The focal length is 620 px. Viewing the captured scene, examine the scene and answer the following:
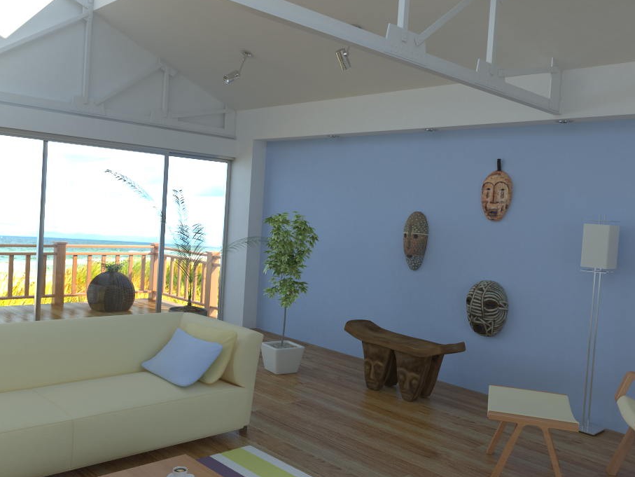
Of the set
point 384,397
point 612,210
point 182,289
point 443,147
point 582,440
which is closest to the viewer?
point 582,440

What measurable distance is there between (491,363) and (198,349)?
2.58 meters

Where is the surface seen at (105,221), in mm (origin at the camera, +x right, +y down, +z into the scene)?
(-2176, -172, 6350)

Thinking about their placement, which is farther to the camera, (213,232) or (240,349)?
(213,232)

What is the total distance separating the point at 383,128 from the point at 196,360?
118 inches

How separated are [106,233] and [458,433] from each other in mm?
4049

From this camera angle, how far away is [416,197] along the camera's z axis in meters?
5.69

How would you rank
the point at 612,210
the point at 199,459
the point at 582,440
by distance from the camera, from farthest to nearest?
the point at 612,210, the point at 582,440, the point at 199,459

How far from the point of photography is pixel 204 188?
7217 millimetres

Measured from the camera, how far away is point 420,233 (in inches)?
219

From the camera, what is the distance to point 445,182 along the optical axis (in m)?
5.47

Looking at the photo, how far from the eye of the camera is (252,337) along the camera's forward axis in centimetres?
383

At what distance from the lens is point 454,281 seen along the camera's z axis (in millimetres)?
5390

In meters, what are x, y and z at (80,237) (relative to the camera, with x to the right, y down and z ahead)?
(-2.37, -0.01, 6.18)

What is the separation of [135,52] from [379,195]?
2.96 m

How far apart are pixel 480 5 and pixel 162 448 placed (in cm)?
344

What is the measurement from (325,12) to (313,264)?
2743mm

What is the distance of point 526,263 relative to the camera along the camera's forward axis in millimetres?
4914

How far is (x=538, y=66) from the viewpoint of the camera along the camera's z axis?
180 inches

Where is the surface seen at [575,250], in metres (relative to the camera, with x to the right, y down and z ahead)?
(1.92, 0.09, 4.64)

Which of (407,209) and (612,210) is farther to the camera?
(407,209)

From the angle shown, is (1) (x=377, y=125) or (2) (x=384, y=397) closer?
(2) (x=384, y=397)

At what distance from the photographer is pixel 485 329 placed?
5.03 metres
